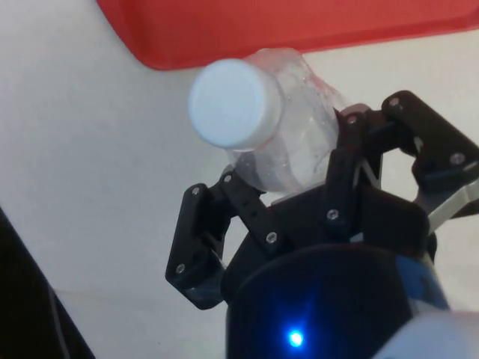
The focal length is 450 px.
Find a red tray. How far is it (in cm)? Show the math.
Position in the image: (170, 34)
Edge pixels: (118, 34), (430, 34)
Size in the image = 430 - 118 = 312 px
Actual size ≈ 29.6 cm
Distance from the camera = focal length * actual size / size in the image = 450 * 29.6 / 312 = 42.7 cm
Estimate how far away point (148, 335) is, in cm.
76.7
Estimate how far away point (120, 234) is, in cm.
61.5
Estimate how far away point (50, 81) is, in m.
0.473
